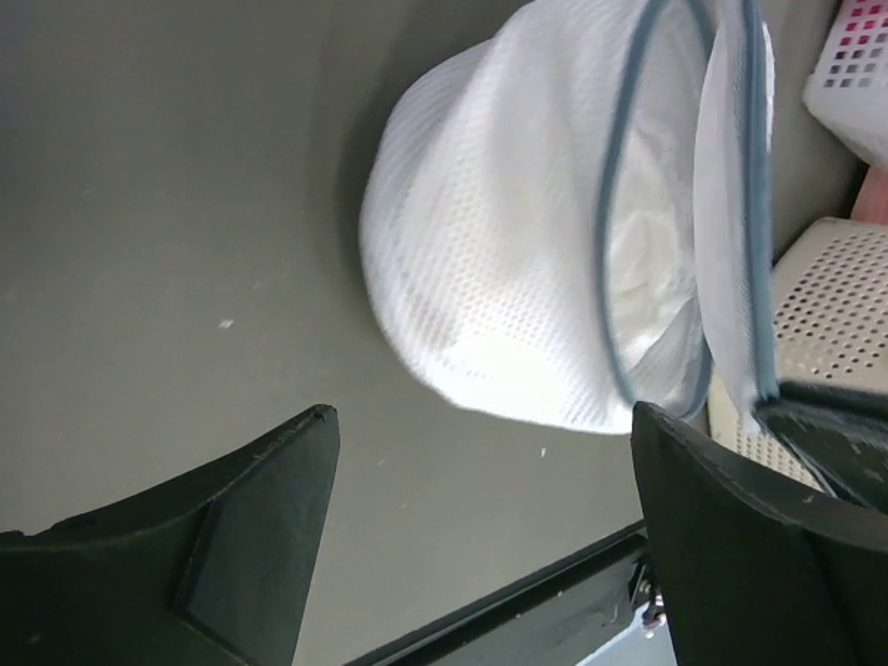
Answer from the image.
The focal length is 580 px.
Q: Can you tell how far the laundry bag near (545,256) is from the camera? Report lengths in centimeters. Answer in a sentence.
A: It's roughly 23.6 cm from the lens.
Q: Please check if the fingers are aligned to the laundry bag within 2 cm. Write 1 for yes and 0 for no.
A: 0
